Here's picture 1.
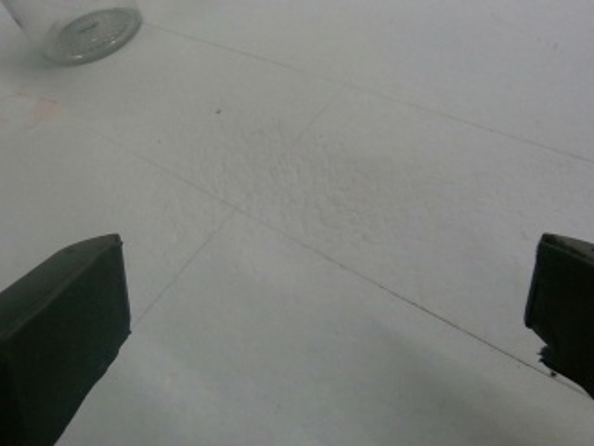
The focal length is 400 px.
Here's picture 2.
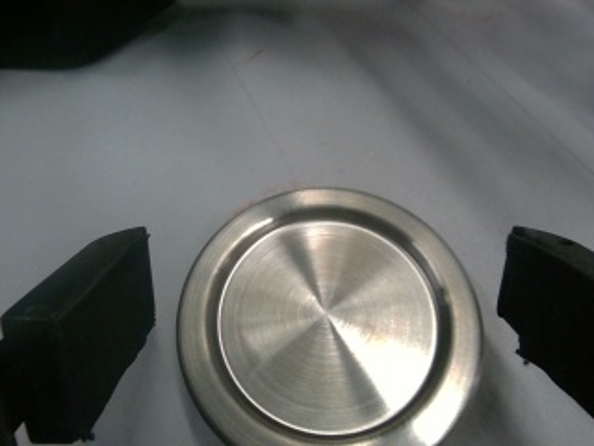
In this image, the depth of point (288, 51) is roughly 17.8 cm.
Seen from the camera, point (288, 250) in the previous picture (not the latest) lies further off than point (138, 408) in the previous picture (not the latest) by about 2.6 cm.
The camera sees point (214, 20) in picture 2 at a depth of 19.1 cm.
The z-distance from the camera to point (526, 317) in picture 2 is 8.2 cm.
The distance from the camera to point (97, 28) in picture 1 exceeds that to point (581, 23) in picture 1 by 6.0 cm.
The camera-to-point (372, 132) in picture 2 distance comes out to 15.1 cm.
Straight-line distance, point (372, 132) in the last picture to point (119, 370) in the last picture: 11.6 cm.
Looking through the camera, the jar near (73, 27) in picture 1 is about 27.2 cm away.
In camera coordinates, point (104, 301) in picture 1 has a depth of 7.7 cm.
